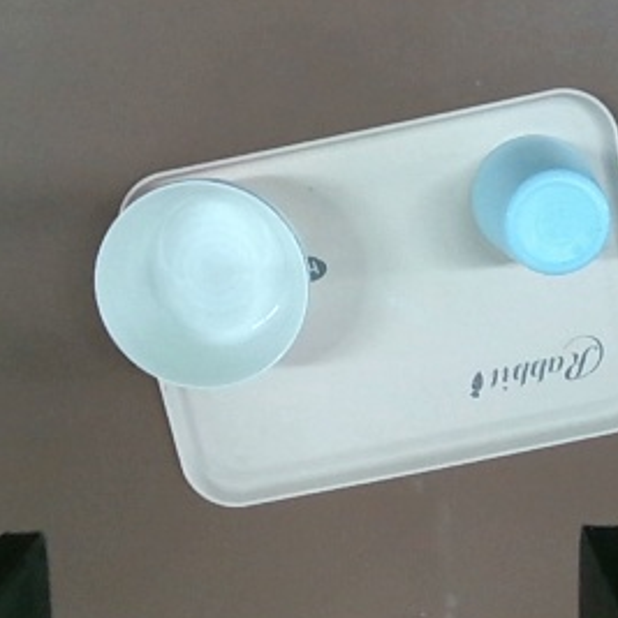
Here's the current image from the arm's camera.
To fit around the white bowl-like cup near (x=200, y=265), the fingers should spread 5 inches.
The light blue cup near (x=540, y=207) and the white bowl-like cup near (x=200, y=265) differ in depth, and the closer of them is the light blue cup.
